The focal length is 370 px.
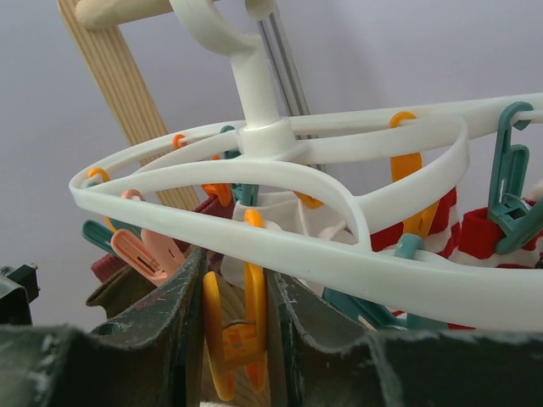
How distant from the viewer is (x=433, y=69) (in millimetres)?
467

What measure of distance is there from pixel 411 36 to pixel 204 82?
0.334 meters

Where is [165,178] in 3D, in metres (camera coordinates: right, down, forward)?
(-0.052, -0.012, 0.177)

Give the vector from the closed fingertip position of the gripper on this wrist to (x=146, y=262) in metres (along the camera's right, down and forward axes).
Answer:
(-0.055, 0.011, 0.047)

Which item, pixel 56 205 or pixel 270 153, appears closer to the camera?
pixel 270 153

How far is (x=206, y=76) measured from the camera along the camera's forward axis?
0.631 metres

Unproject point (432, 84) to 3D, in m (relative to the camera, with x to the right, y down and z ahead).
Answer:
(0.204, -0.152, 0.480)

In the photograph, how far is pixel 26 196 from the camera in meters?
0.544

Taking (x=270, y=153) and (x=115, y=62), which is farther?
(x=115, y=62)

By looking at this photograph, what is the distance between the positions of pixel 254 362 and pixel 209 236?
44mm

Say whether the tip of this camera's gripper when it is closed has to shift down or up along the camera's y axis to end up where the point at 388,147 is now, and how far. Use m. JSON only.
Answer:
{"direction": "up", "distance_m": 0.045}

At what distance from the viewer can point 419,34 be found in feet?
1.501

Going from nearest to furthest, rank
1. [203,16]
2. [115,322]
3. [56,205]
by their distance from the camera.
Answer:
[115,322] → [203,16] → [56,205]

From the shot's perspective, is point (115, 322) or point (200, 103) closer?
point (115, 322)

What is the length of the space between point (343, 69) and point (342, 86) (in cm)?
3.0

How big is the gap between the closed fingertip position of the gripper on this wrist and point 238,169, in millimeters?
42

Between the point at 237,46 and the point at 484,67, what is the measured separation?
15.32 inches

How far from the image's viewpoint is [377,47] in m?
0.521

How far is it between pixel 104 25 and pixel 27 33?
0.744ft

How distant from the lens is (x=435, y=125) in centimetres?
14.9

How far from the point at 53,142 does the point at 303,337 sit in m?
0.593

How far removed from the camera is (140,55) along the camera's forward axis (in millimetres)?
560

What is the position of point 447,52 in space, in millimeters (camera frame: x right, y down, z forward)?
(206, -177, 443)

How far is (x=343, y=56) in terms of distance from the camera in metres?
0.581

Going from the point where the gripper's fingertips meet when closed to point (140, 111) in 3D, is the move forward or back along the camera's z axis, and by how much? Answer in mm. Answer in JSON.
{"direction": "forward", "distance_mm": 262}

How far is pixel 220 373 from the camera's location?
0.373ft

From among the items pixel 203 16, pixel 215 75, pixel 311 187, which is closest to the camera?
pixel 203 16
